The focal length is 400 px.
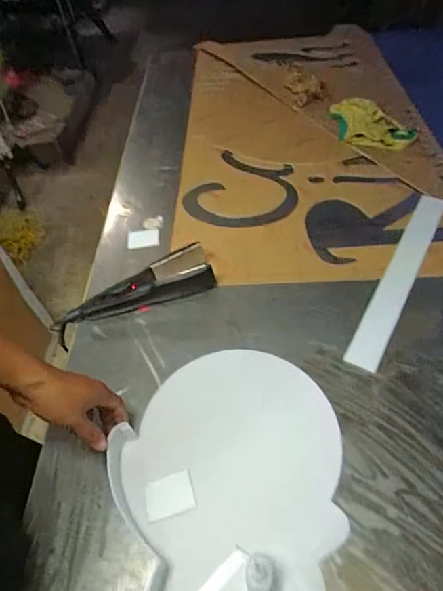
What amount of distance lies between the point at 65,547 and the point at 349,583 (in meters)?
0.346

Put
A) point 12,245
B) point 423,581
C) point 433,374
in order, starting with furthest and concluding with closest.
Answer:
1. point 12,245
2. point 433,374
3. point 423,581

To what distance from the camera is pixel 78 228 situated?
7.088ft

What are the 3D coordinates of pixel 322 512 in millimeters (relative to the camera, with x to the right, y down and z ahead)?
(126, 271, 502)

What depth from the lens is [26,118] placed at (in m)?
2.388

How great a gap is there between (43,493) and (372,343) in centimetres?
53.1

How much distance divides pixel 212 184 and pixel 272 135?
0.367 m

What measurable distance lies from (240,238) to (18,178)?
2034mm

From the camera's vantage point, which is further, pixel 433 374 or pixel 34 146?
pixel 34 146

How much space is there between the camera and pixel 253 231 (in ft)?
2.832

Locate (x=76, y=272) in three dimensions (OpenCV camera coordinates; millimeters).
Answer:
(-718, -116, 1987)

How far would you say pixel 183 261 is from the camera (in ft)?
2.516

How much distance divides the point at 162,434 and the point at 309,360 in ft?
0.832

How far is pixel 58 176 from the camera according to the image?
2.377m

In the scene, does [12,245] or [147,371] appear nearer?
[147,371]

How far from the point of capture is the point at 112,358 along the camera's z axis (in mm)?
680

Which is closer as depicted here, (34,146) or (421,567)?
(421,567)

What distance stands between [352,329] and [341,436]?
0.619 feet

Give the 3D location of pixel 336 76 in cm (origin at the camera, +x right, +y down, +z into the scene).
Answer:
(39.7, -75.1, 138.1)

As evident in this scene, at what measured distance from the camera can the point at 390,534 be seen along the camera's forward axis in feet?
1.590

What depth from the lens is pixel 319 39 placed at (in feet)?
4.975

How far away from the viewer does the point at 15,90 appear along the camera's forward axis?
2.312 meters

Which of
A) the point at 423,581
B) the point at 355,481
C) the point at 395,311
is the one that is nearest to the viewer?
the point at 423,581
